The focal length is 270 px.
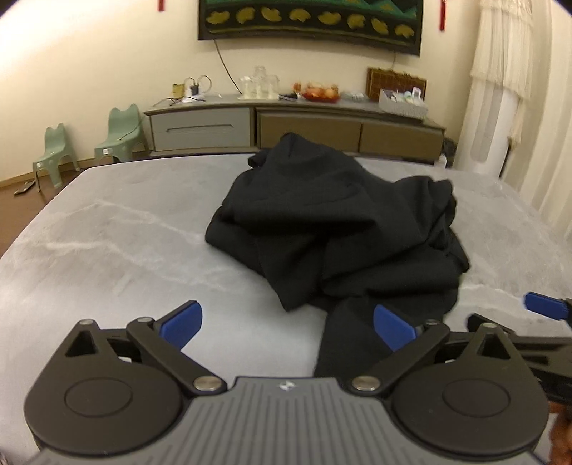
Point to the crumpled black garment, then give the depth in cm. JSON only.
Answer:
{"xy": [336, 222], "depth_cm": 23.4}

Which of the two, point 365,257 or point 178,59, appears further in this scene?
point 178,59

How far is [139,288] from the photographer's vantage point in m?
0.268

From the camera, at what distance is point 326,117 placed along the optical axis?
4.332ft

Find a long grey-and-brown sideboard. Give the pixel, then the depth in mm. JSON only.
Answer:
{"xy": [297, 125], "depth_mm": 1343}

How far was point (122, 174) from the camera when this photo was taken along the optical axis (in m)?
0.516

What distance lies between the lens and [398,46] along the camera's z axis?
1240mm

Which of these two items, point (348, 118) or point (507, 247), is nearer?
point (507, 247)

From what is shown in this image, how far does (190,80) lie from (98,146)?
2.484 ft

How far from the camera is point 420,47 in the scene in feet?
4.003

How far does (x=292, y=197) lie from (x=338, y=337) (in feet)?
0.445

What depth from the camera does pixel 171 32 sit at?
1.203m

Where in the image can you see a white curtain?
[518,54]

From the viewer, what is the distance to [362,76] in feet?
4.802

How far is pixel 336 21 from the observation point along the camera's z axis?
116.1cm

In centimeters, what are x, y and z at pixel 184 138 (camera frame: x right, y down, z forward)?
(-60.3, -59.6, 138.1)

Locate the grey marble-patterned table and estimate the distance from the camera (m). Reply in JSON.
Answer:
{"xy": [118, 236], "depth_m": 0.340}

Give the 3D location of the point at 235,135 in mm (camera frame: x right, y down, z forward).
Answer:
(-292, -594, 1387)

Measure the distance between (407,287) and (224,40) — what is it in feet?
5.779

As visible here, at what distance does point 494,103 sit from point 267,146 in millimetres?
1516
